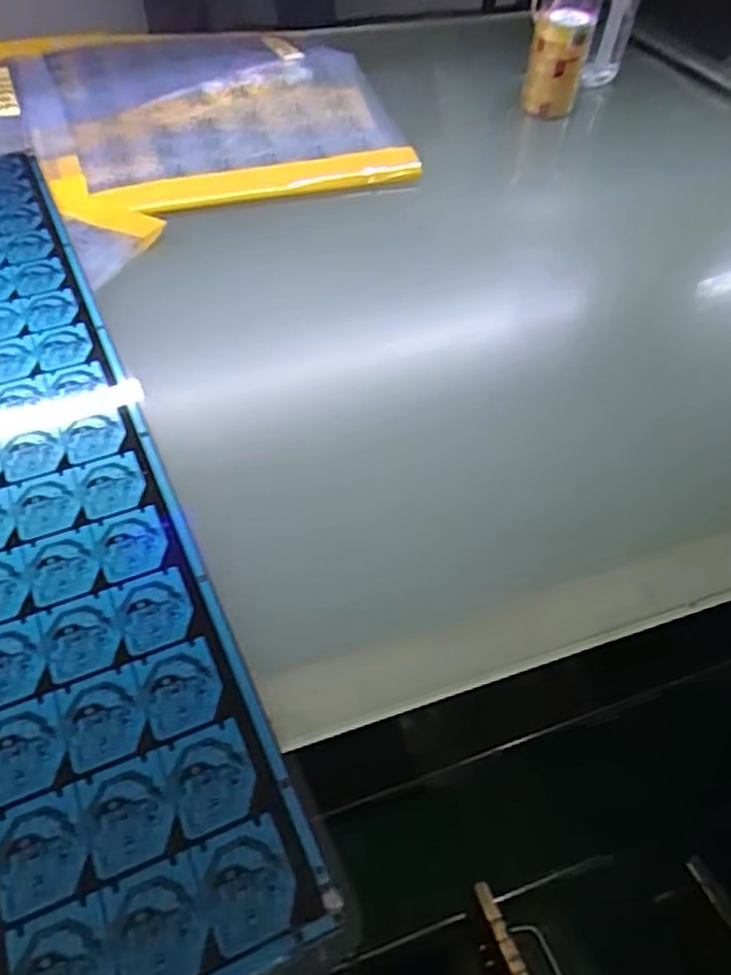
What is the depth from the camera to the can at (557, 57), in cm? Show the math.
Edges: (569, 8), (542, 119)
Physical size across the line of sight ≈ 11.4 cm
Size in pixels = √((569 − 542)² + (119 − 8)²) = 114 px
Focal length ≈ 730 px
Depth = focal length × physical size / size in pixels = 730 × 11.4 / 114 = 73.0 cm
